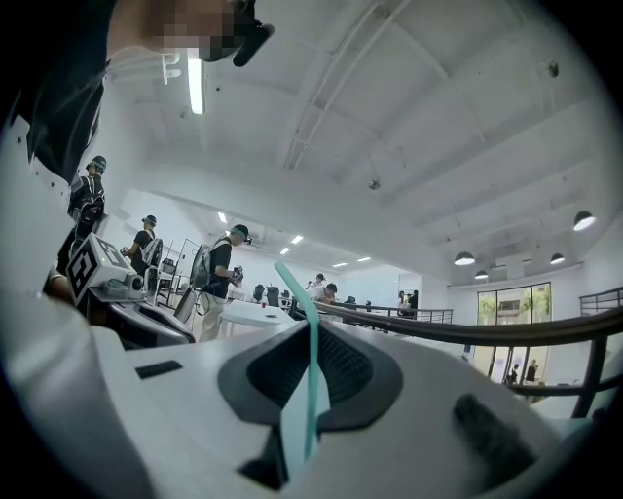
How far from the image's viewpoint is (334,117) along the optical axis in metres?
1.840

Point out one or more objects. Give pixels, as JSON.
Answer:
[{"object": "straw", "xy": [311, 370]}]

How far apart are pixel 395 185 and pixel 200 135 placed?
13.874ft

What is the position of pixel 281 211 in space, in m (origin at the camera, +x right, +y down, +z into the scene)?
(-0.565, -0.748, 2.697)

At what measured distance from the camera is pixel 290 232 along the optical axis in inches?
106.77

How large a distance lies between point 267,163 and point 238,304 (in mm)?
2701

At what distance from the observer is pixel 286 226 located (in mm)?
2698

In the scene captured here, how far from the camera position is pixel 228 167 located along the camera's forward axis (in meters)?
2.409

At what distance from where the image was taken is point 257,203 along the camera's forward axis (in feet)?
8.324

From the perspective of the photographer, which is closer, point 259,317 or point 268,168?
point 259,317

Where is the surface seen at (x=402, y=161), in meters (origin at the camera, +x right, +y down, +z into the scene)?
(1.813, -1.815, 2.430)

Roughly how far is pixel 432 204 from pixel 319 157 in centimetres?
321.5

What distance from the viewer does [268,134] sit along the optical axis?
7.267 ft

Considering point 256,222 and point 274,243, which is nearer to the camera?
point 256,222

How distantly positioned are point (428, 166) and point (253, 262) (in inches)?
232.73

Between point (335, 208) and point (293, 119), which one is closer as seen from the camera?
point (293, 119)

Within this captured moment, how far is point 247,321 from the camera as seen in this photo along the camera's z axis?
4.456 ft

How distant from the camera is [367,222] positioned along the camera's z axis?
3485mm
